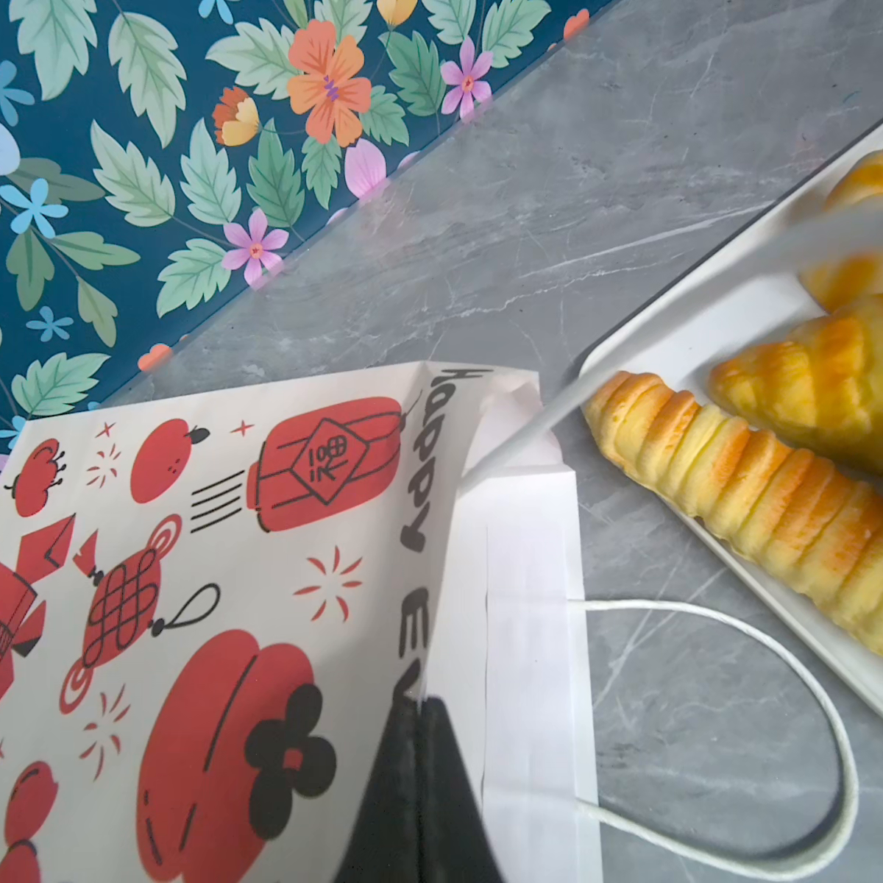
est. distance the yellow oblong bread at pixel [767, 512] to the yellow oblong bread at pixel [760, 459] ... 2 cm
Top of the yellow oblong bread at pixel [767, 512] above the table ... 4 cm
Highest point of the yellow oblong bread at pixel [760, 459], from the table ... 4 cm
